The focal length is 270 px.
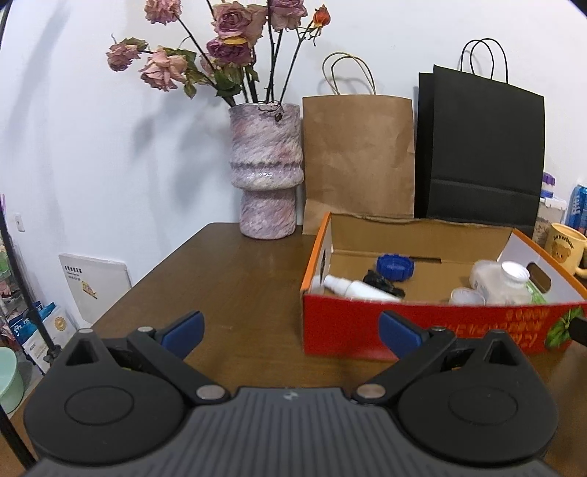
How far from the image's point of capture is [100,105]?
1.835 feet

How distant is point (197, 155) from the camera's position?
579 millimetres

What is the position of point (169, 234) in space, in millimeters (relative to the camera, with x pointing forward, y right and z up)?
(675, -326, 28)

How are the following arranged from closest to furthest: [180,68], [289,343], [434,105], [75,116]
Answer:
[289,343], [180,68], [434,105], [75,116]

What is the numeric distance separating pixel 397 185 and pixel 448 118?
0.157m

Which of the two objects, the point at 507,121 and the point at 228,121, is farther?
the point at 228,121

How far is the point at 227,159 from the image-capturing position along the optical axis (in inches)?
22.49

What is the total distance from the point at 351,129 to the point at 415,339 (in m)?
0.435

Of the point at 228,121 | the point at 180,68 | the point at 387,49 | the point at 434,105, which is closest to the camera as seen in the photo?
the point at 180,68

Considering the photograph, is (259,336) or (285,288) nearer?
(259,336)

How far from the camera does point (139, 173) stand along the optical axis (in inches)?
24.47

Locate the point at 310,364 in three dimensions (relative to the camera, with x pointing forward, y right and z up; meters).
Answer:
(0.231, 0.016, -0.108)

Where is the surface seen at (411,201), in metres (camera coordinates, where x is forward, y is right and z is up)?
(0.463, 0.218, 0.079)

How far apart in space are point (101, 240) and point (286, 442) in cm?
92.9

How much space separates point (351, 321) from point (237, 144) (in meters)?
0.351

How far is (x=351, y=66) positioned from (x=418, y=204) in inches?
11.91

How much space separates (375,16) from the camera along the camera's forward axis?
39.3cm

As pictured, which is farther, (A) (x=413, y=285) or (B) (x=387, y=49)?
(B) (x=387, y=49)

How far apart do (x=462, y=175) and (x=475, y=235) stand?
105 millimetres

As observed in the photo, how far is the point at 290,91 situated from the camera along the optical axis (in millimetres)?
492

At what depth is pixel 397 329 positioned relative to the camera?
0.373ft

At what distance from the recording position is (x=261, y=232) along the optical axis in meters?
0.495

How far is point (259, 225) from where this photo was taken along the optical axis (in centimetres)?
49.1
